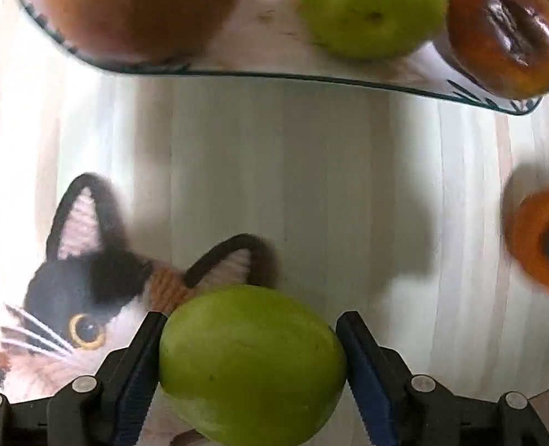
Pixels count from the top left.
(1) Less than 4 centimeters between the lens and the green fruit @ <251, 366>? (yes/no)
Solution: No
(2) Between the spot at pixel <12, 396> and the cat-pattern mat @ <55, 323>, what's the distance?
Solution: About 5.5 centimeters.
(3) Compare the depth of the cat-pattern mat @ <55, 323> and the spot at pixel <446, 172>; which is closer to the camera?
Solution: The closer one is the cat-pattern mat @ <55, 323>.
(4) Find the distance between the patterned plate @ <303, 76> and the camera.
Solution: Maybe 12.1 centimeters.
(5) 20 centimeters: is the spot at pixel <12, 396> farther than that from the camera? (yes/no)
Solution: No
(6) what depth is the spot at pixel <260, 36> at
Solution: It's 12.1 centimeters away.
